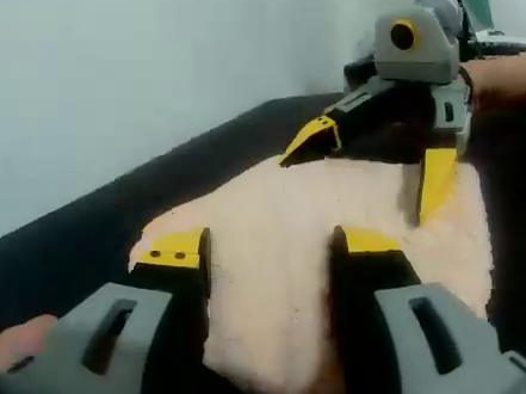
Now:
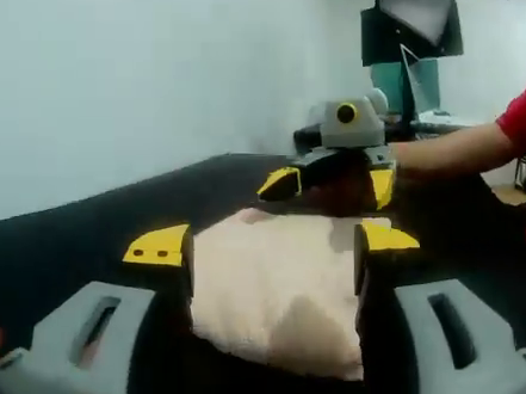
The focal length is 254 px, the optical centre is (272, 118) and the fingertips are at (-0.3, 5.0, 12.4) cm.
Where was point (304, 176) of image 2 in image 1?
[345, 126]
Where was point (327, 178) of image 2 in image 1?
[381, 122]
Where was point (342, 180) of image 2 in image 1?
[408, 119]
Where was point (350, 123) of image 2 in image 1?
[409, 50]
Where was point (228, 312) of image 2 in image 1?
[249, 309]
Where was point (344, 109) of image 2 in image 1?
[398, 29]
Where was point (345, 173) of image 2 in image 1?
[410, 111]
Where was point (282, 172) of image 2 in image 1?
[314, 127]
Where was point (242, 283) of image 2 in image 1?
[267, 270]
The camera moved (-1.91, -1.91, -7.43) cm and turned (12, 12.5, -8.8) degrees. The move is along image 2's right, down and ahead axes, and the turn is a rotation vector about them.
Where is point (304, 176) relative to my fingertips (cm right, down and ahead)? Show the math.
Same point in image 1: (345, 126)
Lens distortion: too large to triangulate
Depth ≈ 27.3 cm
Right of the camera = (x - centre x) * depth / focal length = (304 - 272) * 27.3 / 254 = 3.4 cm
Down from the camera = (y - centre y) * depth / focal length = (176 - 118) * 27.3 / 254 = 6.2 cm
From the fingertips = (right, down, depth) - fingertips = (3.4, 6.2, 27.3) - (-0.3, 5.0, 12.4) = (3.7, 1.2, 14.9) cm
If I closed now, would that point be between the fingertips? no
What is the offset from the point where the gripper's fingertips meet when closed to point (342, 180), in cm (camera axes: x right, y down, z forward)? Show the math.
Same point in image 1: (408, 119)
Lens distortion: too large to triangulate
Depth ≈ 32.3 cm
Right of the camera ≈ 9.4 cm
Down from the camera ≈ 8.3 cm
From the fingertips = (right, down, depth) - fingertips = (9.4, 8.3, 32.3) - (-0.3, 5.0, 12.4) = (9.7, 3.3, 19.9) cm
If I closed now, would that point be between the fingertips? no
